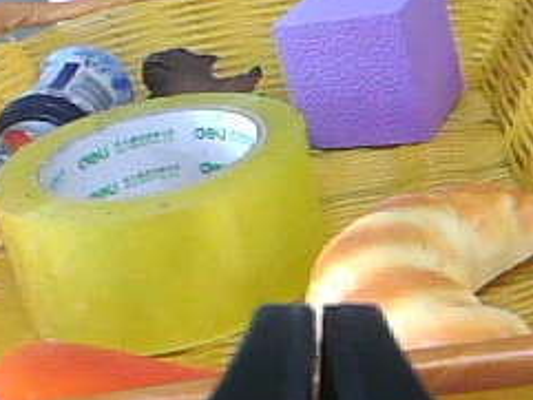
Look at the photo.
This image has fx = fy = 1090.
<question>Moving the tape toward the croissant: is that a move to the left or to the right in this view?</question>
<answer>right</answer>
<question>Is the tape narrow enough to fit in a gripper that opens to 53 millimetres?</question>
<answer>no</answer>
